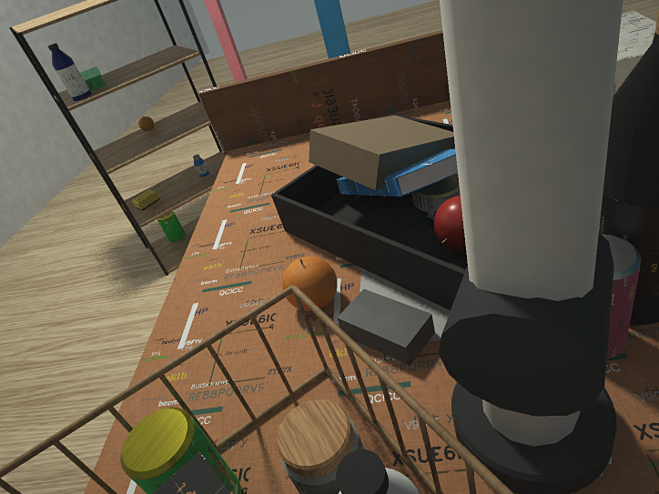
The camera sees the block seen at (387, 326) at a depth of 0.568 metres.
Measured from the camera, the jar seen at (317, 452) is 0.359 metres away.
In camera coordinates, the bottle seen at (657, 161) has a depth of 0.406 metres.
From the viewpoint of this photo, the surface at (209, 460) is 0.433 metres away.
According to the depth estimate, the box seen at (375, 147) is 0.692 metres from the camera.
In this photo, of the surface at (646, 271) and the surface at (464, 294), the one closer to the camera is the surface at (464, 294).
